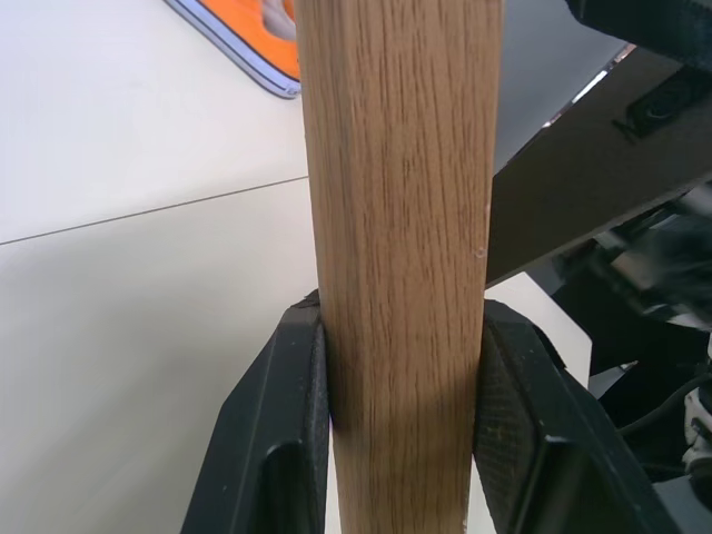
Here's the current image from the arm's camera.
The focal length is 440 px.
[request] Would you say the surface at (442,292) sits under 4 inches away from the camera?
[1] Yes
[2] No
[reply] 1
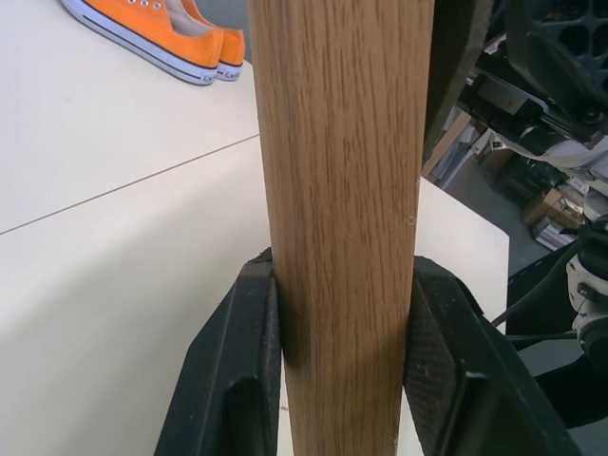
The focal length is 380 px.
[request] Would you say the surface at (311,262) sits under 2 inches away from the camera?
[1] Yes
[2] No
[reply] 2
